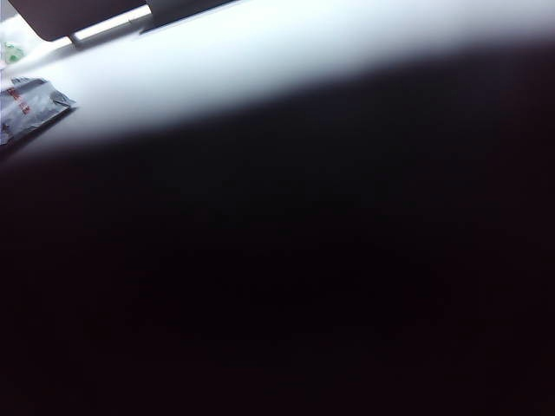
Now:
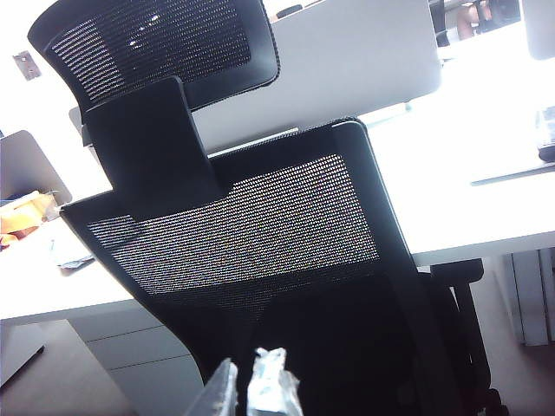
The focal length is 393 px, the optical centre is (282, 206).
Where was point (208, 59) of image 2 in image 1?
out of view
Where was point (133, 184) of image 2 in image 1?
out of view
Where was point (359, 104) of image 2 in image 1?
out of view
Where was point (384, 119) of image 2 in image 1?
out of view
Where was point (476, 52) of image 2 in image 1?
out of view
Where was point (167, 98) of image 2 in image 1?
out of view
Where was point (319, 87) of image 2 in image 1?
out of view
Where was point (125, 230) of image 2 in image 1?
out of view
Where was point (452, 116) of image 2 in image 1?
out of view
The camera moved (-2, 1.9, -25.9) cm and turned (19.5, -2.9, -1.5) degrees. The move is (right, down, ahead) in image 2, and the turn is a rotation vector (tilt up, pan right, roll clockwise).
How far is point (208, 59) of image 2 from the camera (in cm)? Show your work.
Same point in image 1: out of view, so can't triangulate
Depth by eye: about 45.3 cm
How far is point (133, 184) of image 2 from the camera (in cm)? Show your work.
Same point in image 1: out of view, so can't triangulate
Depth by eye: about 46.6 cm
